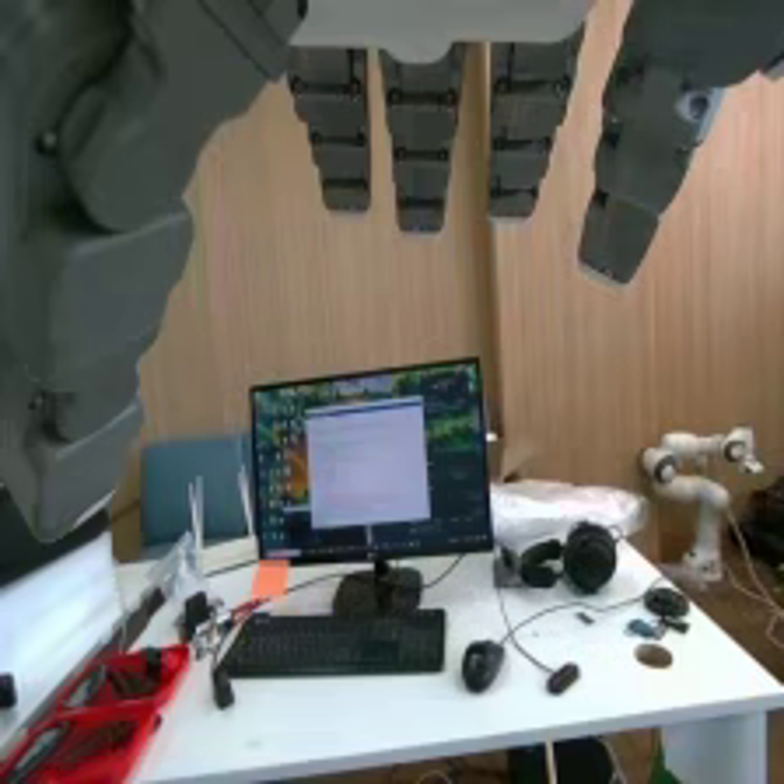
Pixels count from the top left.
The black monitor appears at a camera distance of 1.094 m.
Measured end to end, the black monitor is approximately 0.529 m.
